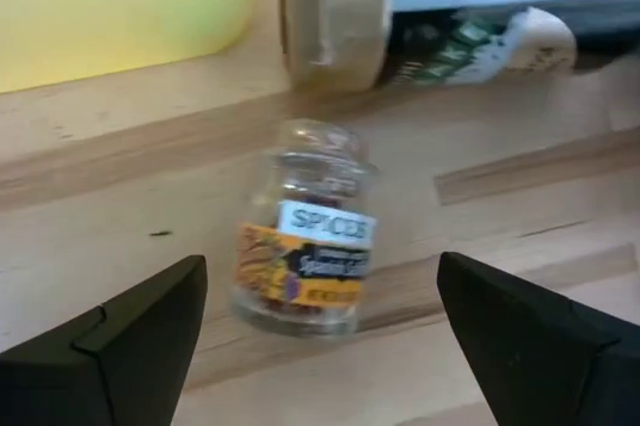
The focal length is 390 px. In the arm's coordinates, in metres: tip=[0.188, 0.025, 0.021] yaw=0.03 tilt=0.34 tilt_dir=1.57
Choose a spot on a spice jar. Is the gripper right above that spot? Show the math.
Spice jar: pixel (306, 233)
Spot straight below the gripper: (332, 273)
Error right in the image ≈ -0.008 m
Error up in the image ≈ 0.011 m
Image right, in the arm's axes = (cos(yaw), sin(yaw)) = (cos(0.03), sin(0.03)) = (1.000, 0.030)
Image up, in the arm's axes = (-sin(yaw), cos(yaw)) = (-0.030, 1.000)
Move = error right · image right + error up · image up = -0.008 · (1.000, 0.030) + 0.011 · (-0.030, 1.000) = (-0.008, 0.011) m
New position = tip + move = (0.188, 0.025) + (-0.008, 0.011) = (0.180, 0.036) m
Distance to move = √((-0.008)² + 0.011²) = 0.014 m
Lined up (within 0.02 m)? 0.014 < 0.02, so yes
